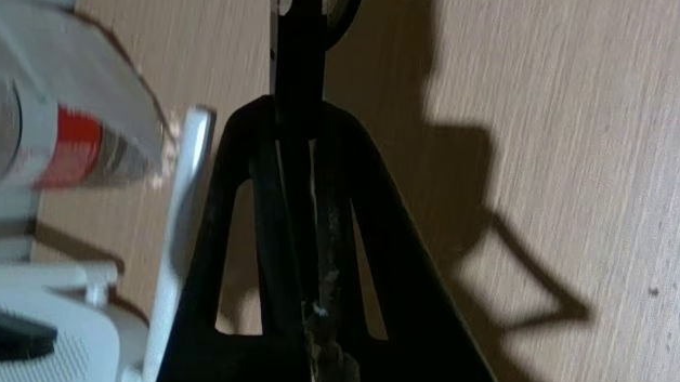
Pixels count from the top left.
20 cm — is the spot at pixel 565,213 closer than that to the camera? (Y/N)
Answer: N
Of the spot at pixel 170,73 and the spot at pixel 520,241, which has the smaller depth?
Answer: The spot at pixel 520,241
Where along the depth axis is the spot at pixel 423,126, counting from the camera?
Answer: ~39.3 cm
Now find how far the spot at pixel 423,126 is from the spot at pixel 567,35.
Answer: ~8.4 cm
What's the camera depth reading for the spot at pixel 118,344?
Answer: ~43.7 cm
